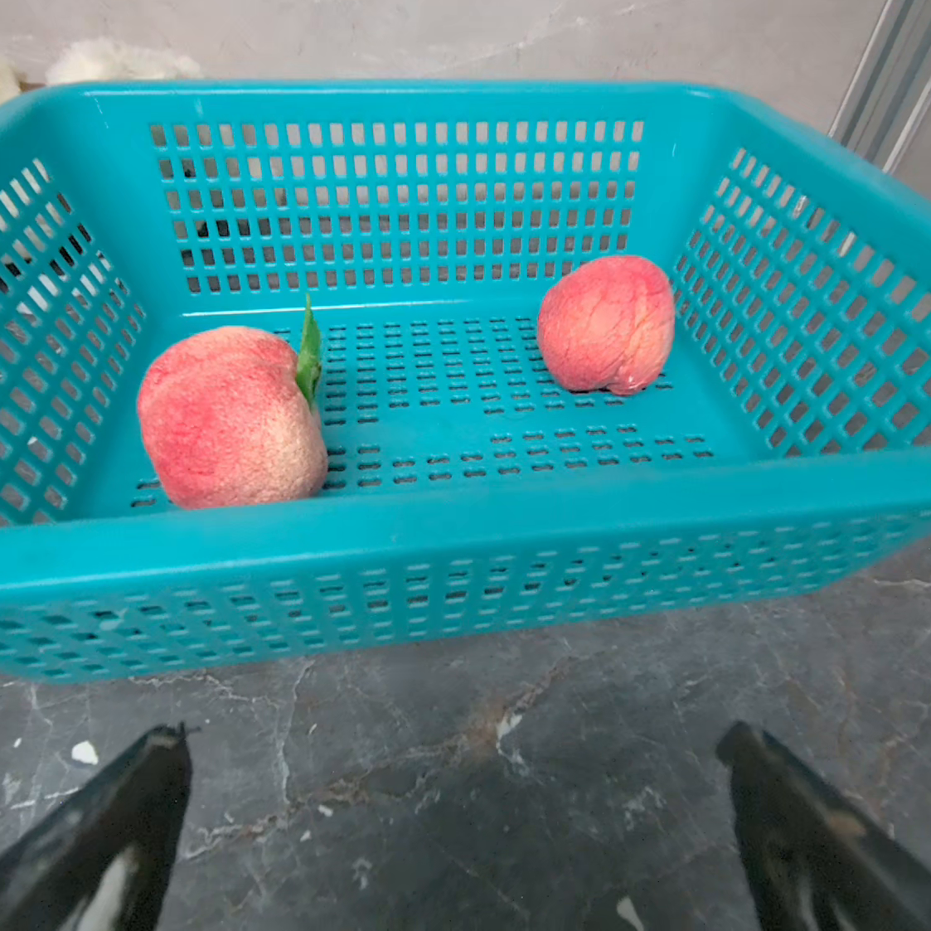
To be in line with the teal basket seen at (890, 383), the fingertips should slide 0.149 m to the right.
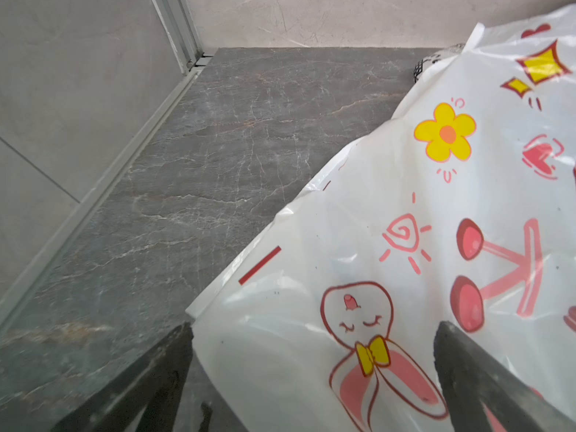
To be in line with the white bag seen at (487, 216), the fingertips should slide 0.093 m to the right.
